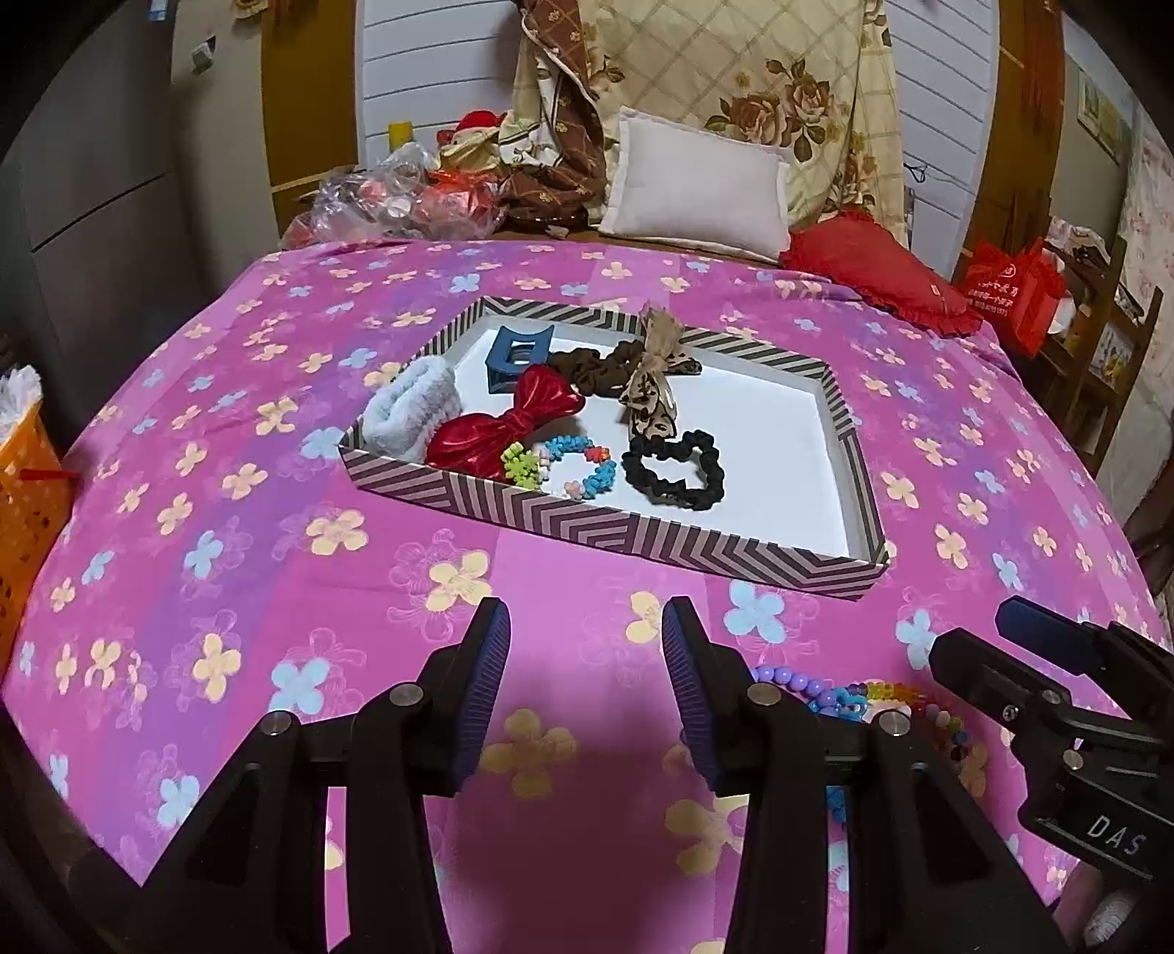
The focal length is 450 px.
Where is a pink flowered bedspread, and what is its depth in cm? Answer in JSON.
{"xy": [221, 577], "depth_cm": 21.5}
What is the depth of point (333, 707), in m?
0.18
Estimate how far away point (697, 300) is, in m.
0.47
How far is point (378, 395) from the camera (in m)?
0.26
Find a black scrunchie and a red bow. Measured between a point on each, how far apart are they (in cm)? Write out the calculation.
Black scrunchie: pixel (695, 498), depth ≈ 26.9 cm
Red bow: pixel (470, 442), depth ≈ 27.6 cm
Gap across the image ≈ 14.3 cm
Depth gap = 27.6 - 26.9 = 0.7 cm
Straight-line distance = √(gap across the image² + depth gap²) = √(14.3² + 0.7²) = 14.3 cm
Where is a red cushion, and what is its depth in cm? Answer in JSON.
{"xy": [850, 249], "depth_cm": 66.8}
